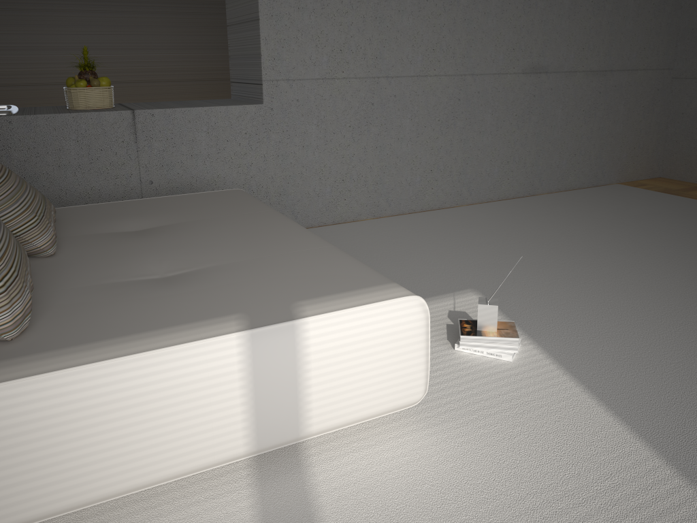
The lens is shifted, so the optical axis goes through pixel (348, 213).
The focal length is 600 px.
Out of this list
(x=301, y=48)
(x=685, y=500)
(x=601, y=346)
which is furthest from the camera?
(x=301, y=48)

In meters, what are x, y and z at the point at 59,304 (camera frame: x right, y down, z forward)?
(-1.00, 0.31, 2.07)

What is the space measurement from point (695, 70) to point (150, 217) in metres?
5.78

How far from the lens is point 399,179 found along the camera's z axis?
206 inches

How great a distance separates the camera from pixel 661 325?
119 inches

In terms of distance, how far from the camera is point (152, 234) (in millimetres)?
2917

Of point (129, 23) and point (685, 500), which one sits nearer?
point (685, 500)

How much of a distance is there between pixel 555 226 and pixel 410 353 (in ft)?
10.3

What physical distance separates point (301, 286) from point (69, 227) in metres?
1.53

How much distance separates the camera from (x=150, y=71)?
26.1ft

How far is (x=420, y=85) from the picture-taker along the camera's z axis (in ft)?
16.8

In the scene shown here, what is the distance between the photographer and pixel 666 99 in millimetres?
6552

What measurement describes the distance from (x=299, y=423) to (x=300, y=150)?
9.94 ft

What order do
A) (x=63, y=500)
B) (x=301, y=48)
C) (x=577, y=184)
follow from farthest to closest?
(x=577, y=184), (x=301, y=48), (x=63, y=500)

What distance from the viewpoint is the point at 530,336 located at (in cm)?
294

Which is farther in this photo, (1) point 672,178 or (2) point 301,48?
(1) point 672,178

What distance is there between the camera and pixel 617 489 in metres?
1.89

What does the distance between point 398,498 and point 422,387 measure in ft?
1.38

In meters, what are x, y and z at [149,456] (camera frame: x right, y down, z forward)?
(-0.58, 0.71, 1.76)

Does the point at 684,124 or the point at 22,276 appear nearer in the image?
the point at 22,276

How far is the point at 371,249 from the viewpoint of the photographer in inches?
171

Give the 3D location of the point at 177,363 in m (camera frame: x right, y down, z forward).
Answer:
(-0.49, 0.43, 1.74)

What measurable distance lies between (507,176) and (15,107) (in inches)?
165
